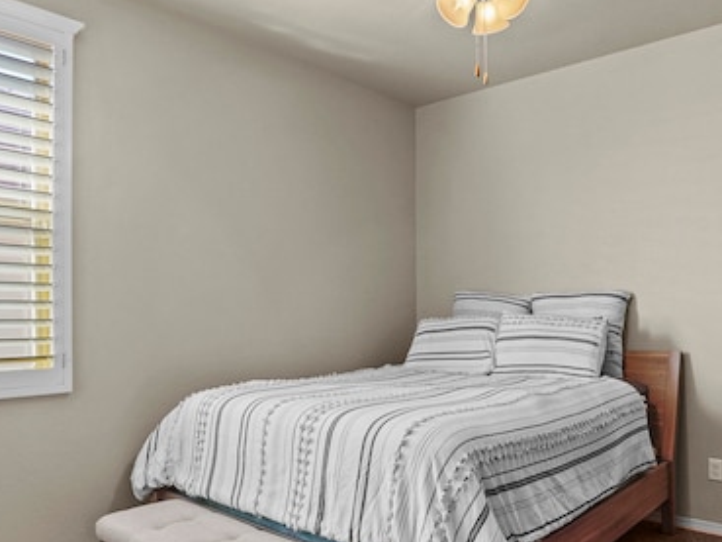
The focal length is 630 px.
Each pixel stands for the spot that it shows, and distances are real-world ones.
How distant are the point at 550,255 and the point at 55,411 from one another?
2784 mm

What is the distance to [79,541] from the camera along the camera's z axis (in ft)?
8.45

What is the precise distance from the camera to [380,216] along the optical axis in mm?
4172

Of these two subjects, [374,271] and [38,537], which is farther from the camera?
[374,271]

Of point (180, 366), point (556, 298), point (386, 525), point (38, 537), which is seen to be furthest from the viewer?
point (556, 298)

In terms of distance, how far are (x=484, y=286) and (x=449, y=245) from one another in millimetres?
397

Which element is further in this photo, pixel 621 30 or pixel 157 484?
pixel 621 30

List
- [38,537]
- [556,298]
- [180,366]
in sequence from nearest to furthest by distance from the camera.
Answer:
[38,537] → [180,366] → [556,298]

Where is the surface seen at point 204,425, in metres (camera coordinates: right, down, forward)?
(-0.62, 0.62, 2.46)

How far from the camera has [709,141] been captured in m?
3.27

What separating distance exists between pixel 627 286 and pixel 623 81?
114cm

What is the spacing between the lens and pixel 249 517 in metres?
2.21

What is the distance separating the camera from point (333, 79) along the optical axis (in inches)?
153

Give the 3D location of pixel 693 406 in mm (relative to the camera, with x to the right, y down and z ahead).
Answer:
(1730, 707, 3224)

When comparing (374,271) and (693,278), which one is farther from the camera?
(374,271)

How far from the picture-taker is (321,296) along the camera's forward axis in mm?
3737

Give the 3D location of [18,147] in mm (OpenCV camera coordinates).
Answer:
(-1334, -473, 2495)

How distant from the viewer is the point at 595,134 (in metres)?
3.65

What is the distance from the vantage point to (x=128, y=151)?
285 cm

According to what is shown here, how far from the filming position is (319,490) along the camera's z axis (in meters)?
1.97

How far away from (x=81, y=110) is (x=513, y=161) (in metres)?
2.49

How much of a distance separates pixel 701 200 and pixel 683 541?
67.7 inches

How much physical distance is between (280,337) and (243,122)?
1.16 meters
